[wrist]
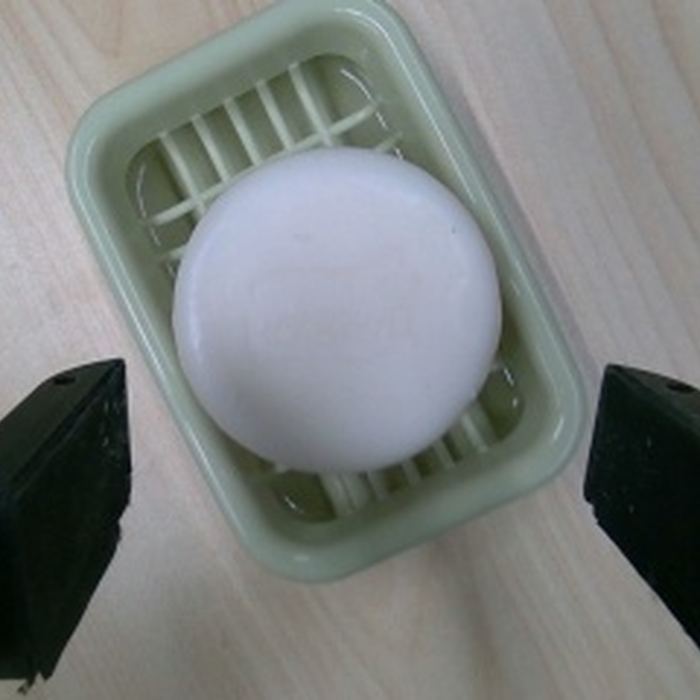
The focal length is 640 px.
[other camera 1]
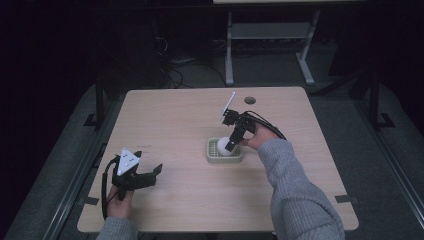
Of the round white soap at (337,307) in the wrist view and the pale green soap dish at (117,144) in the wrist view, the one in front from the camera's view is the round white soap.
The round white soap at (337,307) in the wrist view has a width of 62 mm.
